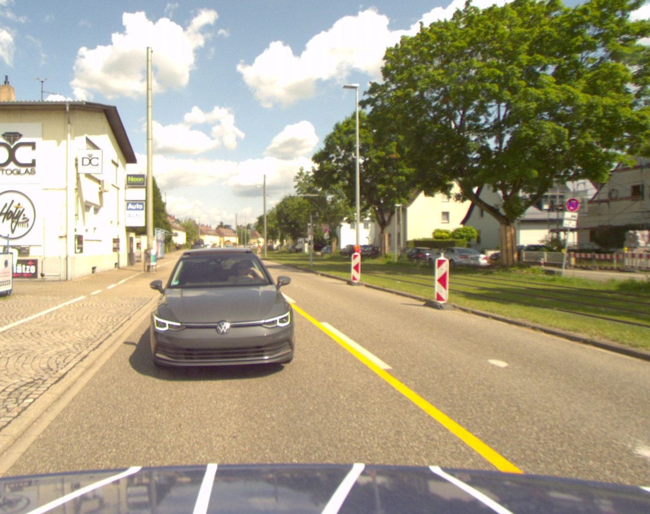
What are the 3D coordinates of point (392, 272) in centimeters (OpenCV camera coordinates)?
(349, 85, 2741)

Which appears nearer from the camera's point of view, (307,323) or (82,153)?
(307,323)

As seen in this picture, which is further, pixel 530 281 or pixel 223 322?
pixel 530 281

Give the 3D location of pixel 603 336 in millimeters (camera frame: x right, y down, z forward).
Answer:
(4581, 1362, 9126)

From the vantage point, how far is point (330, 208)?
181 feet

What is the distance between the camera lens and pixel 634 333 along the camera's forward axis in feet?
32.3

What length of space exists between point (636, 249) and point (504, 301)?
21.3 m

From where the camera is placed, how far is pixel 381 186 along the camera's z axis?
3878 centimetres

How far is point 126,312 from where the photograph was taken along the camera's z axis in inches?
387

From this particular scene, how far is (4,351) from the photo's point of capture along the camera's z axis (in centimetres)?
562

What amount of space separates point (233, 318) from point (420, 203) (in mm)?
61892

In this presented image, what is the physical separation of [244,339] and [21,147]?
16151 millimetres

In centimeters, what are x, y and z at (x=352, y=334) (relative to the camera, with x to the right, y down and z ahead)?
(37, 136, 806)

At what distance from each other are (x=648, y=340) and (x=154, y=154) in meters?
20.1

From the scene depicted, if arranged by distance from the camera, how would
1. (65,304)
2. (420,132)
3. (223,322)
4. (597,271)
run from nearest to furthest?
(223,322), (65,304), (420,132), (597,271)

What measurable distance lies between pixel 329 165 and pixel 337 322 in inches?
1253

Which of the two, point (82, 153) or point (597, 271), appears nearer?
point (82, 153)

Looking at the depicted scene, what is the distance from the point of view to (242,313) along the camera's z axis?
16.6 ft

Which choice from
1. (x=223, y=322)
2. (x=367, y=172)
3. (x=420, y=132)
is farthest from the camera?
(x=367, y=172)

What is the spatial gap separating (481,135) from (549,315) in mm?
22458

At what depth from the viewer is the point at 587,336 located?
8726 mm

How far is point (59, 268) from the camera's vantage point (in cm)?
1561

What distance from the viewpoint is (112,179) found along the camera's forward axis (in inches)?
872
